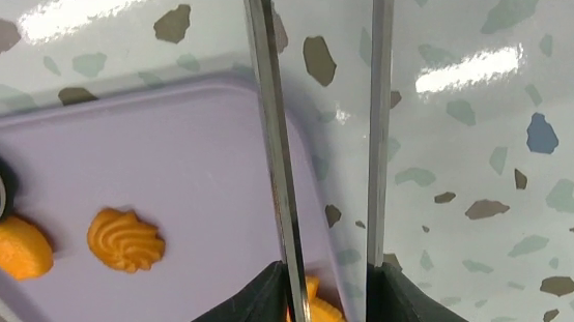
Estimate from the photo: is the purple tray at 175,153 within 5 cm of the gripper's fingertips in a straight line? nope
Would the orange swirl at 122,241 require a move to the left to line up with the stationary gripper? nope
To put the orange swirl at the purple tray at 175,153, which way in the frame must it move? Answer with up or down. up
